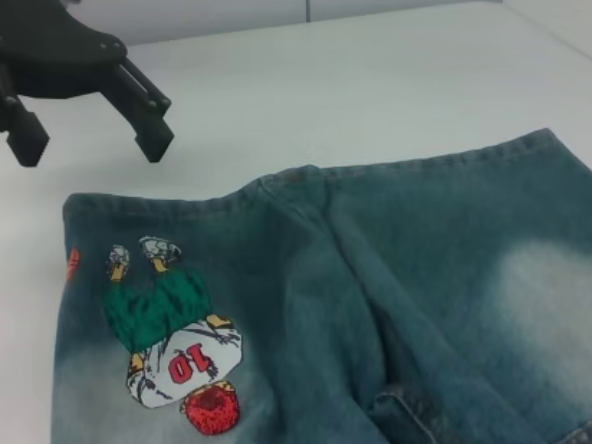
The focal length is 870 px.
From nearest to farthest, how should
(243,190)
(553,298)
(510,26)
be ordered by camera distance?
(553,298), (243,190), (510,26)

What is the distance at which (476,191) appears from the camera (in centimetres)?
54.5

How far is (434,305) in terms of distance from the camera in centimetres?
45.3

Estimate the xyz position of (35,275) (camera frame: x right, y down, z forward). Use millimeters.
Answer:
(-150, 30, 501)

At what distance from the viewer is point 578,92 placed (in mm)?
667

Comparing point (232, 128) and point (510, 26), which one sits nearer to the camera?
point (232, 128)

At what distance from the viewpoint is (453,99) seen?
26.37 inches

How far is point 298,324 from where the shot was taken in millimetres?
436

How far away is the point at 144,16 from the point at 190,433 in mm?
509

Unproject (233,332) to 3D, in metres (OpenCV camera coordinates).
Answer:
(-0.032, 0.056, 0.441)

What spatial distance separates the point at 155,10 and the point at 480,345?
0.501m

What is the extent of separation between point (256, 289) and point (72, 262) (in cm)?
10.3

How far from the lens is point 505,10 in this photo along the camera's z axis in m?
0.834

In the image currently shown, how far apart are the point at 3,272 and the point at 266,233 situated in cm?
15.4

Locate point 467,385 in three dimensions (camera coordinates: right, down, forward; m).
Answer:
(0.075, 0.072, 0.389)

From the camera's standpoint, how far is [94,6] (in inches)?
30.81

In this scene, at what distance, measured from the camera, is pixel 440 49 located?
76.2cm

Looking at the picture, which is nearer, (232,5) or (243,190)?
(243,190)

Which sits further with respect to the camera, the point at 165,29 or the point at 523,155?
the point at 165,29

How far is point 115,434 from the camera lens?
0.388 m

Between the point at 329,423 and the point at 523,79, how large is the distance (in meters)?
0.406

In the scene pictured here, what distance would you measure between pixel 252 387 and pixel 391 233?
14.2cm

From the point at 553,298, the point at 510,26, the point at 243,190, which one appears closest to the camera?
the point at 553,298
